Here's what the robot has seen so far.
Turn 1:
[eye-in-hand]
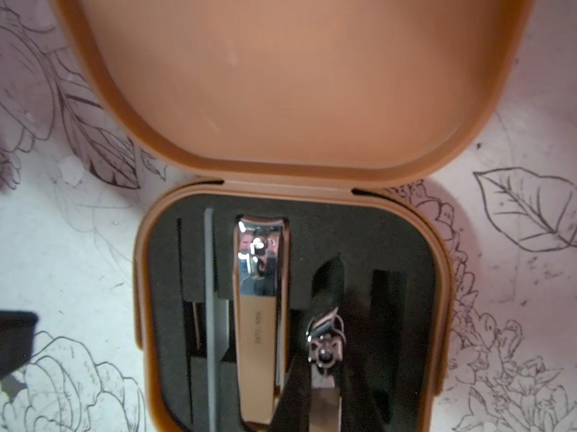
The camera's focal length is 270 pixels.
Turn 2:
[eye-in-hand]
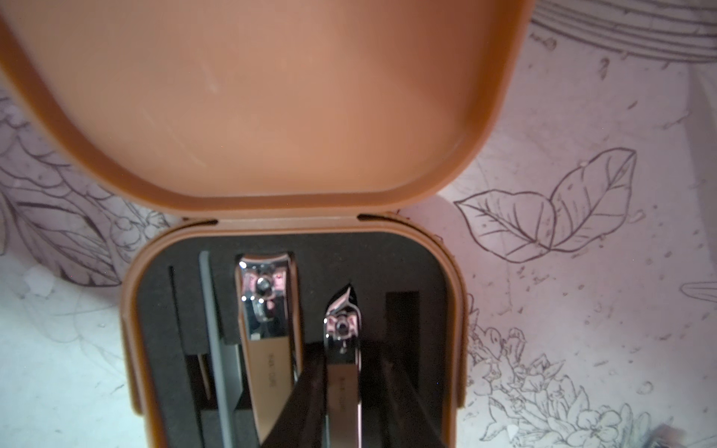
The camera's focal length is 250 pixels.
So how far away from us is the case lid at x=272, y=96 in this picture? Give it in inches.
2.4
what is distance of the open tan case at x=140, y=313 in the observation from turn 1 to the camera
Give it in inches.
4.4
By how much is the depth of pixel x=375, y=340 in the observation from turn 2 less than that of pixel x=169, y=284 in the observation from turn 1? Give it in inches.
0.8
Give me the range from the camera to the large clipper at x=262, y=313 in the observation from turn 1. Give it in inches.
3.8
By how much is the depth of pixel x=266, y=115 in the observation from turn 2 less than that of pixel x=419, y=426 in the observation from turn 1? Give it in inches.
1.3
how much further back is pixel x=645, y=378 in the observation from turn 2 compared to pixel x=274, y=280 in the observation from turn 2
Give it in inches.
1.1
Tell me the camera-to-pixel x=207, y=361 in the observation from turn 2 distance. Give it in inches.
3.3
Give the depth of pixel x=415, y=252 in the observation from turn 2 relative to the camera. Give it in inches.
3.1
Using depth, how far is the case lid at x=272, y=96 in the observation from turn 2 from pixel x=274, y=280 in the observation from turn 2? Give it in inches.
1.9
